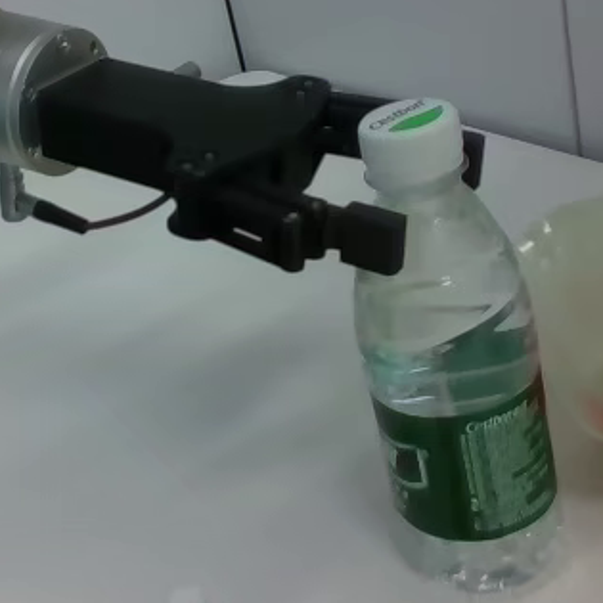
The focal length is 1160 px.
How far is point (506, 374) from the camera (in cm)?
37.6
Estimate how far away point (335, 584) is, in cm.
43.6
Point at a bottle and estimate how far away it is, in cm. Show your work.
Location: (454, 368)
Edges: (362, 361), (535, 329)
Size in the image = sqrt((535 - 362)**2 + (361 - 329)**2) = 176 px
True size ~ 5.7 cm
Depth = focal length * true size / size in the image = 1160 * 5.7 / 176 = 37.6 cm
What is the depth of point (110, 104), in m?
0.391
